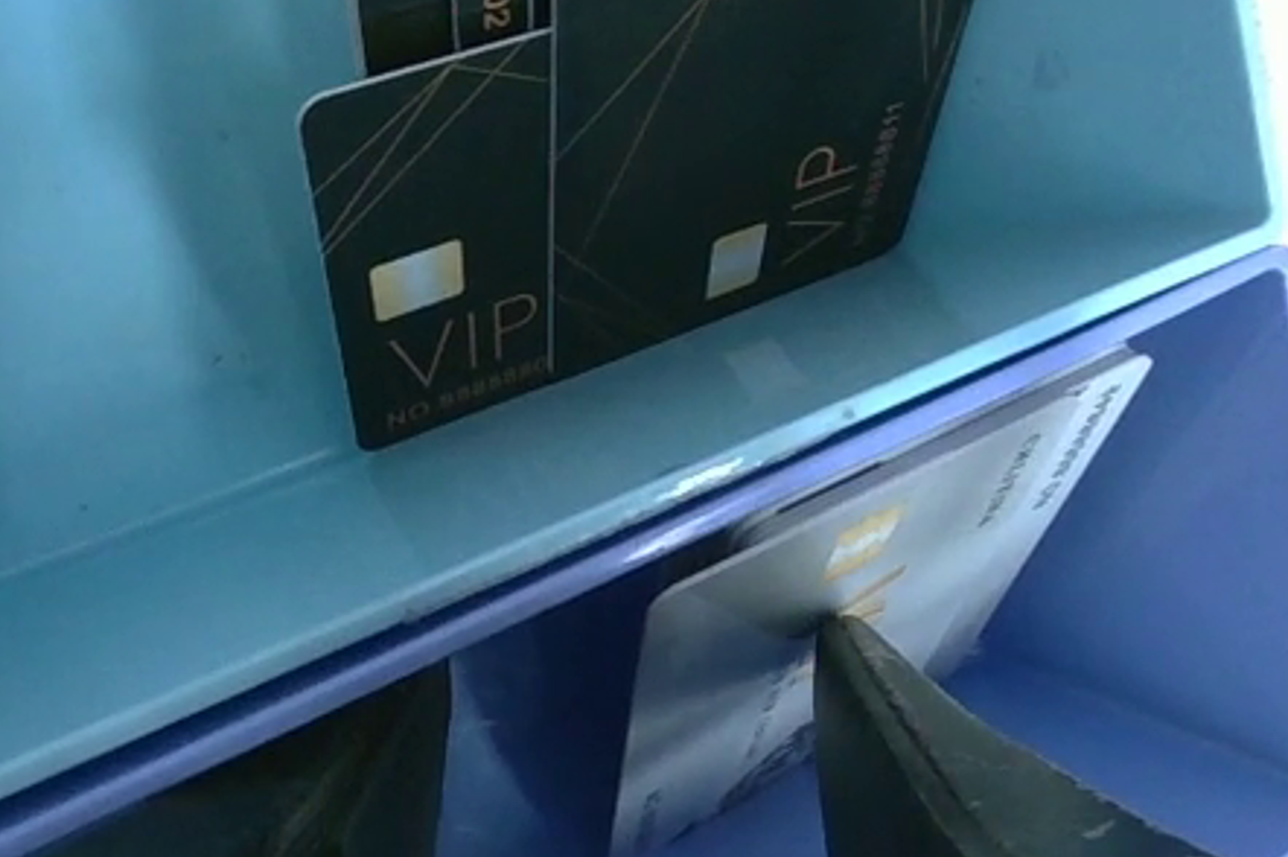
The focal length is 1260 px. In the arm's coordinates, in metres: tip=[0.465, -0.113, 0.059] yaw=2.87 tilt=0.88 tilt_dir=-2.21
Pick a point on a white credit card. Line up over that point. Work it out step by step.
White credit card: at (901, 546)
Where the gripper would land: (627, 650)
Gap right in the picture ~ 0.023 m
Gap up in the picture ~ 0.013 m
Picture right, in the arm's axes = (cos(yaw), sin(yaw)) = (cos(2.87), sin(2.87)) = (-0.963, 0.268)
Picture up, in the arm's axes = (-sin(yaw), cos(yaw)) = (-0.268, -0.963)
Move = gap right * picture right + gap up * picture up = 0.023 * (-0.963, 0.268) + 0.013 * (-0.268, -0.963) = (-0.026, -0.006) m
New position = tip + move = (0.465, -0.113) + (-0.026, -0.006) = (0.439, -0.119) m
Distance to move = sqrt((-0.026)**2 + (-0.006)**2) = 0.027 m
Already lined up (within 0.02 m)? 0.027 >= 0.02, so no
